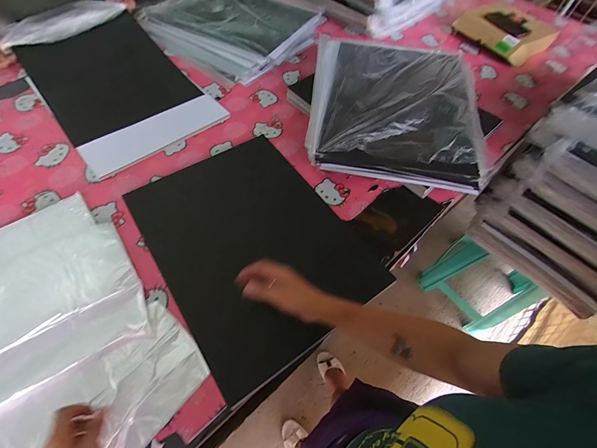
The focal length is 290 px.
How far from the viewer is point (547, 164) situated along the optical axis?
82.2cm

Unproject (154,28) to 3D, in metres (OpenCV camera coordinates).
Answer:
(-0.513, -0.696, 1.038)

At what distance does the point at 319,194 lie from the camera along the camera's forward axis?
0.723m

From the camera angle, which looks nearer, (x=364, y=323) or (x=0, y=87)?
(x=364, y=323)

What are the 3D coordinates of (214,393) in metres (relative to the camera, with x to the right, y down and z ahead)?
(-0.140, 0.285, 0.490)

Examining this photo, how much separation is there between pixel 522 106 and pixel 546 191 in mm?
433

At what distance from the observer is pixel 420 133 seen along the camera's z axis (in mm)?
760

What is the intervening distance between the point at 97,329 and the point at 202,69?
0.843 meters

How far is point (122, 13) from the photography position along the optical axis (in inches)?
41.42

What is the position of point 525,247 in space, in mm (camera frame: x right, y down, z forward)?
(752, 78, 965)

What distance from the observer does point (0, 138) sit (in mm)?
787

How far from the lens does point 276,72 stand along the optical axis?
3.305 ft

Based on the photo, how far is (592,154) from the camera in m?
0.755

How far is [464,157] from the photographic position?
0.700 meters

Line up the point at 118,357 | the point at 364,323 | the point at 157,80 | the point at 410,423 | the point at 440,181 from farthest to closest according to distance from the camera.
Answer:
the point at 157,80 > the point at 440,181 > the point at 118,357 > the point at 364,323 > the point at 410,423

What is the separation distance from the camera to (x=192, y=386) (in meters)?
0.495

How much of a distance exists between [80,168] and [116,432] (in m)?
0.610

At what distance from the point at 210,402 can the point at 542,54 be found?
2149mm

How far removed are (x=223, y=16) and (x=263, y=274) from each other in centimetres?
107.8

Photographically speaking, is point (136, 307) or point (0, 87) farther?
point (0, 87)

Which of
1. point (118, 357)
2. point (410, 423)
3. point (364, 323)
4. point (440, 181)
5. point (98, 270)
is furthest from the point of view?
point (440, 181)

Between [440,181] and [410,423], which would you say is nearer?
[410,423]

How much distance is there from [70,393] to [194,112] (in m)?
0.701
